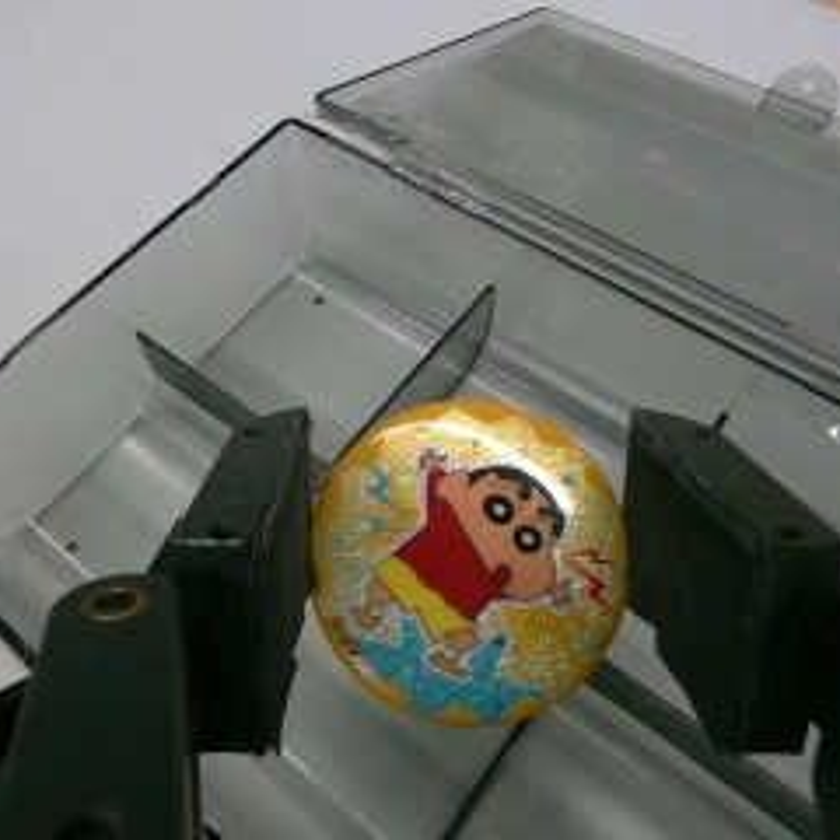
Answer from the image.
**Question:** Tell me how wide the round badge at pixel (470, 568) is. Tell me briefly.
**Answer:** Something like 1.4 in.

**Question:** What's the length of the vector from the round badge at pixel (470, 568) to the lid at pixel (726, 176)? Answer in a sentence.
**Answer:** I get 7.2 in.

